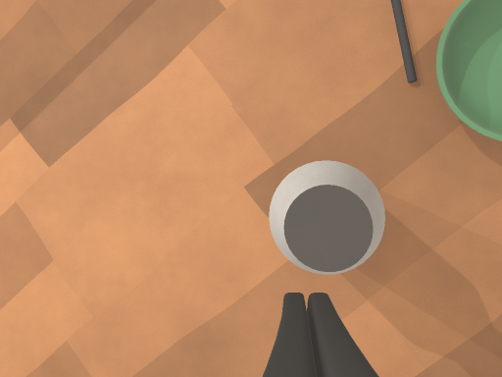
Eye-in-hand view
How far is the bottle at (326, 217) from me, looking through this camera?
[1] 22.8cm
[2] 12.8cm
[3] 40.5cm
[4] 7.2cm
2
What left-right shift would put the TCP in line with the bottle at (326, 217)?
1.3cm right
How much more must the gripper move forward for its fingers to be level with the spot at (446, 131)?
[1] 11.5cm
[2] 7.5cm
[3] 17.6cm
3
